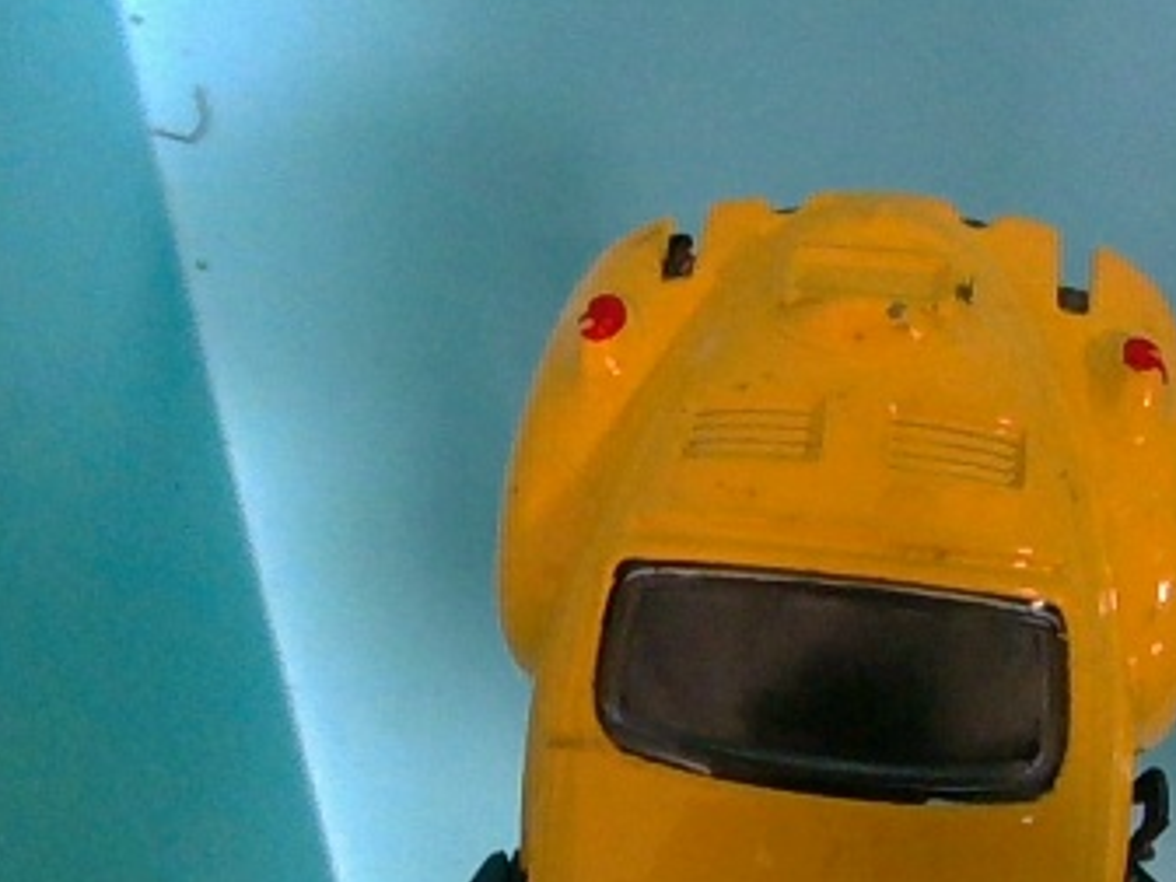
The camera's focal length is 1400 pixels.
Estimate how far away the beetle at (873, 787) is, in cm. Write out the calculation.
Physical size ≈ 3.5 cm
Edge pixels: (529, 730), (1130, 830)
Size in pixels = √((1130 − 529)² + (830 − 730)²) = 609 px
Depth = focal length × physical size / size in pixels = 1400 × 3.5 / 609 = 8.0 cm
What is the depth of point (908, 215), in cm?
8.7
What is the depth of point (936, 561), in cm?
7.9
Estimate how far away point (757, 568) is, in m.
0.080
